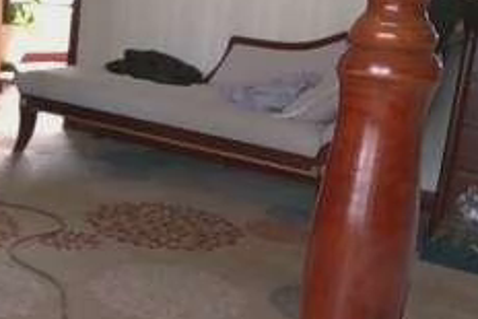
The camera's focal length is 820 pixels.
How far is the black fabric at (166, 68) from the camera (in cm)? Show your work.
Real size ≈ 42.4 cm
Opposite edges: (120, 58), (203, 77)
Size in pixels = √((203 − 120)² + (77 − 58)²) = 85 px
Depth = focal length × real size / size in pixels = 820 × 42.4 / 85 = 409.0 cm
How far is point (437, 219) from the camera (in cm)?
320.6
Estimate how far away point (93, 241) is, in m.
2.684
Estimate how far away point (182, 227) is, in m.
2.967
